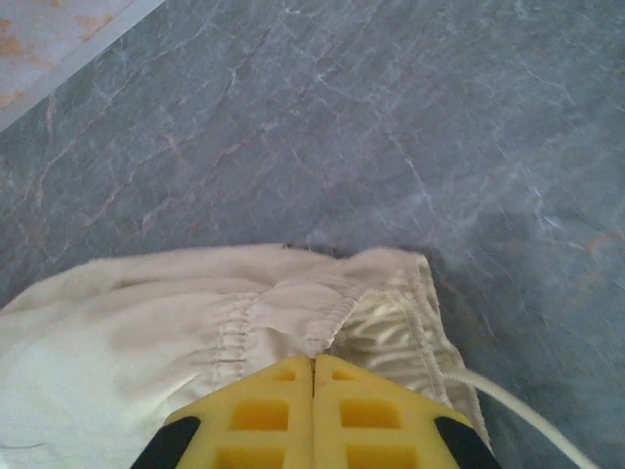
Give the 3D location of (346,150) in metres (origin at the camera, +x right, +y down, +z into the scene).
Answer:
(0.017, -0.047, 0.224)

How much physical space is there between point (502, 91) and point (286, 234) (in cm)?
14.2

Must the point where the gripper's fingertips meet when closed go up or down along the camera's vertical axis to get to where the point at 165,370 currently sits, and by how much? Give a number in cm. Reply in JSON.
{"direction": "down", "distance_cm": 3.1}

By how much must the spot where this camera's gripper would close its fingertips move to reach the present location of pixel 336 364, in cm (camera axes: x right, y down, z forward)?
(0.4, -0.6, -0.9)

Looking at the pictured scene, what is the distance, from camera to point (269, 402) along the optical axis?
0.232 feet

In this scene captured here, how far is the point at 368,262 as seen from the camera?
0.655 ft

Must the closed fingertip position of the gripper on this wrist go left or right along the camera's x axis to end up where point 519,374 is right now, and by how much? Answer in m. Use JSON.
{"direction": "right", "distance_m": 0.098}

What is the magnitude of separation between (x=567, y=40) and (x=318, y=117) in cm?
13.0

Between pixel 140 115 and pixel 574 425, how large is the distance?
1.100 feet

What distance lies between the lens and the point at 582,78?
176 millimetres

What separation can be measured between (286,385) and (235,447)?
0.02 meters

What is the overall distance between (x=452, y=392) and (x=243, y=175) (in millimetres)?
176

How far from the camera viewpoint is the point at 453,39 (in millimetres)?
200

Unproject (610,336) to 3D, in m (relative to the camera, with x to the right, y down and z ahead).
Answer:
(0.132, 0.047, 0.170)

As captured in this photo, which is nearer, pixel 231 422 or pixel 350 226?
pixel 231 422

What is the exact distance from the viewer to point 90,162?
12.55 inches

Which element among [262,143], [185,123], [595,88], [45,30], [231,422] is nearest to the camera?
[231,422]

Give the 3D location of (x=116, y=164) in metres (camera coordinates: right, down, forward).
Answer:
(-0.161, -0.054, 0.305)

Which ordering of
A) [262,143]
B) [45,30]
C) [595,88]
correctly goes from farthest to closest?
[45,30] > [262,143] > [595,88]

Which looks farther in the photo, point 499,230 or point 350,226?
point 350,226

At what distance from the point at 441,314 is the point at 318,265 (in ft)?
0.23

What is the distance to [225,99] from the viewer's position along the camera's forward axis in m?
0.26

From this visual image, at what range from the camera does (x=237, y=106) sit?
0.26 m

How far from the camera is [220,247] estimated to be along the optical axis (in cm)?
25.6

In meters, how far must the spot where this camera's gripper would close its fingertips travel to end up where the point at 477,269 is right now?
0.13

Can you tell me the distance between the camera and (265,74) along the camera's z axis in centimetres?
24.8

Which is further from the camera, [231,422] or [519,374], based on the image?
[519,374]
